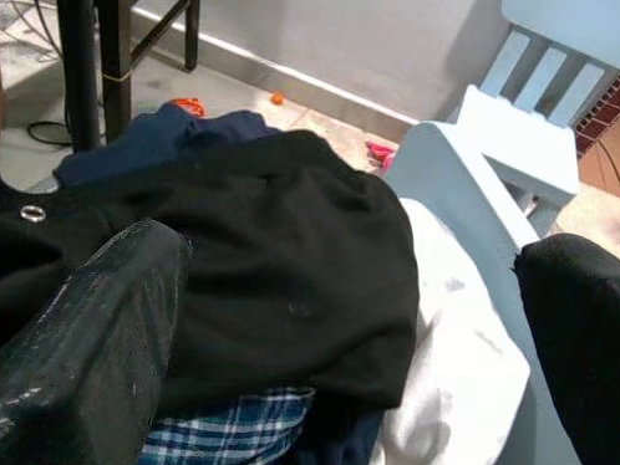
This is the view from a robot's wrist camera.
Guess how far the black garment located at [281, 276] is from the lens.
228 millimeters
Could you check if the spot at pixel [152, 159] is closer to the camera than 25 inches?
yes
